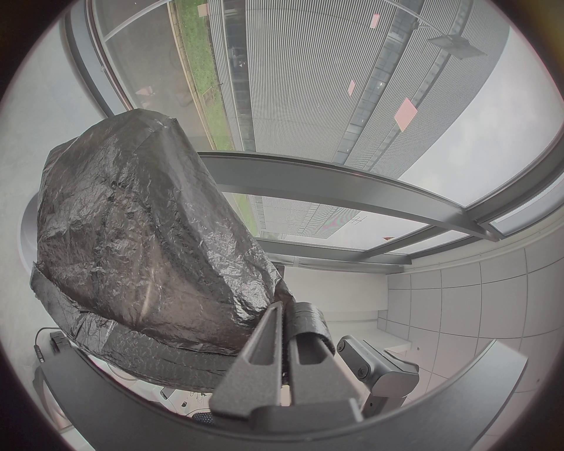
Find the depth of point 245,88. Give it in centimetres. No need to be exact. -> Roughly 34 cm.
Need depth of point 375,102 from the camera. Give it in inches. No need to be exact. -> 13 in, roughly.
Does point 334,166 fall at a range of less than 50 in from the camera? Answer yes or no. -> yes
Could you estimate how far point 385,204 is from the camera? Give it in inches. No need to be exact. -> That's 22 in.
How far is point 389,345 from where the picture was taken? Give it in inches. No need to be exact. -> Around 75 in.
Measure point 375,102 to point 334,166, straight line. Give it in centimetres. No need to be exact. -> Close to 30 cm.
